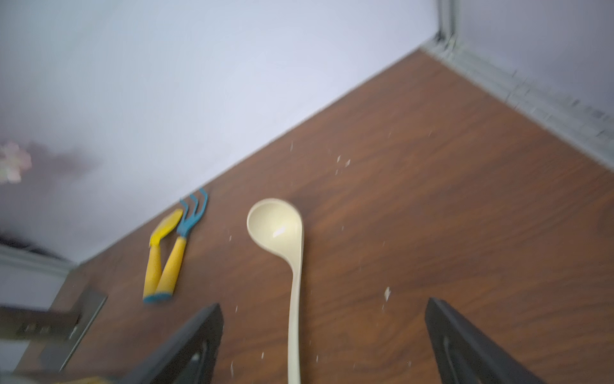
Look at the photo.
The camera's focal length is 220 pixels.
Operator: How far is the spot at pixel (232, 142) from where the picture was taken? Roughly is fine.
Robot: 0.49 m
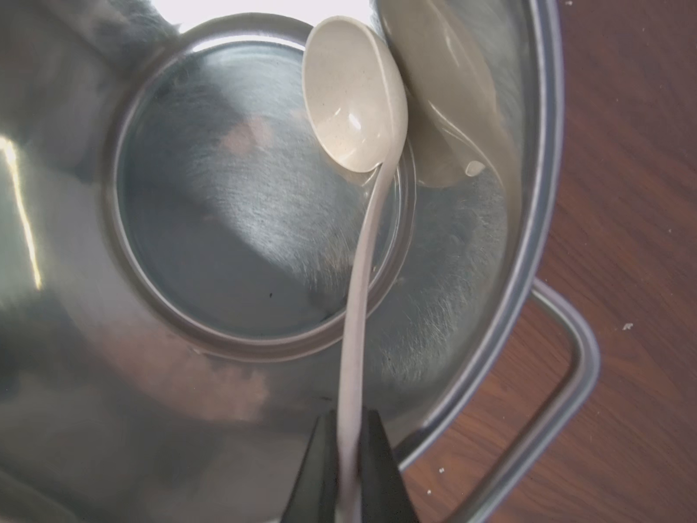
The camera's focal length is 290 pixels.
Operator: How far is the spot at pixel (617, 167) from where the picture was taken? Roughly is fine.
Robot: 0.27 m
